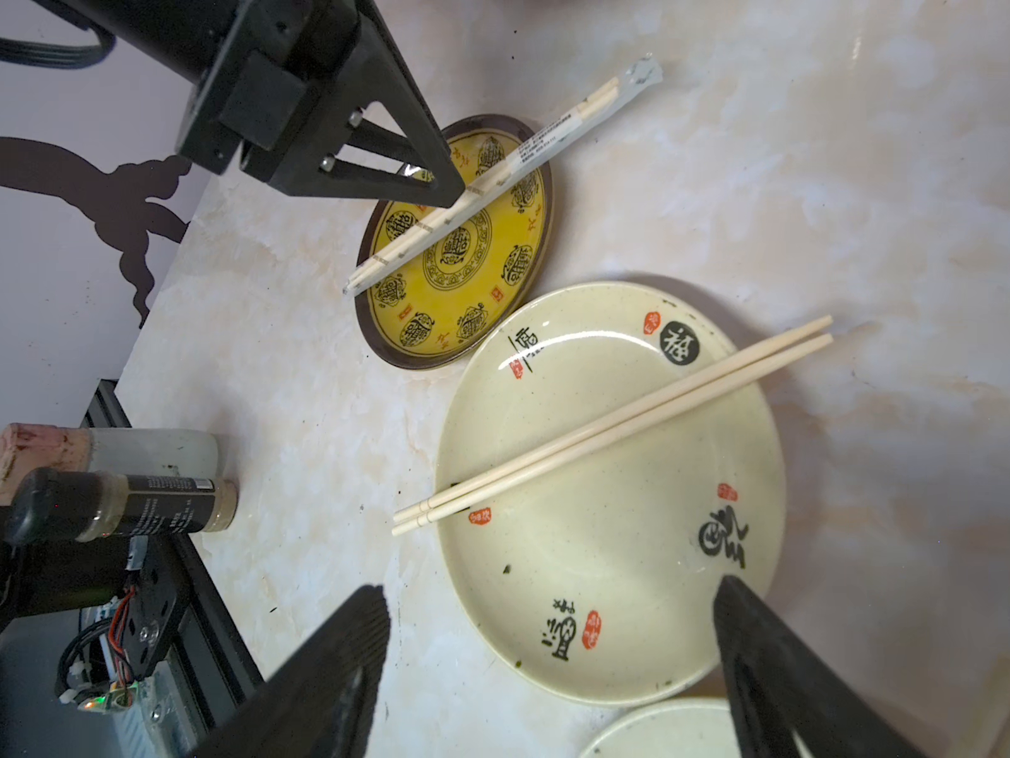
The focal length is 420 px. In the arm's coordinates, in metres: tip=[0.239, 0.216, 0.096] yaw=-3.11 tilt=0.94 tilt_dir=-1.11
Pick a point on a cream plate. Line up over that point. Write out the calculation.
Cream plate: pixel (591, 559)
Spot straight below the gripper: (656, 579)
Error right in the picture ~ -0.027 m
Error up in the picture ~ 0.006 m
Picture right, in the arm's axes = (cos(yaw), sin(yaw)) = (cos(-3.11), sin(-3.11)) = (-1.000, -0.032)
Picture up, in the arm's axes = (-sin(yaw), cos(yaw)) = (0.032, -1.000)
Move = error right * picture right + error up * picture up = -0.027 * (-1.000, -0.032) + 0.006 * (0.032, -1.000) = (0.027, -0.005) m
Goal = tip + move = (0.239, 0.216) + (0.027, -0.005) = (0.266, 0.211) m
Length of the move = sqrt(0.027**2 + (-0.005)**2) = 0.027 m
Already lined up (within 0.02 m)? 0.027 >= 0.02, so no
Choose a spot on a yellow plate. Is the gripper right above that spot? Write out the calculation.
Yellow plate: pixel (427, 314)
Spot straight below the gripper: (656, 579)
Error right in the picture ~ -0.130 m
Error up in the picture ~ 0.133 m
Picture right, in the arm's axes = (cos(yaw), sin(yaw)) = (cos(-3.11), sin(-3.11)) = (-1.000, -0.032)
Picture up, in the arm's axes = (-sin(yaw), cos(yaw)) = (0.032, -1.000)
Move = error right * picture right + error up * picture up = -0.130 * (-1.000, -0.032) + 0.133 * (0.032, -1.000) = (0.134, -0.129) m
Goal = tip + move = (0.239, 0.216) + (0.134, -0.129) = (0.373, 0.087) m
Length of the move = sqrt(0.134**2 + (-0.129)**2) = 0.186 m
Lined up (within 0.02 m)? 0.186 >= 0.02, so no
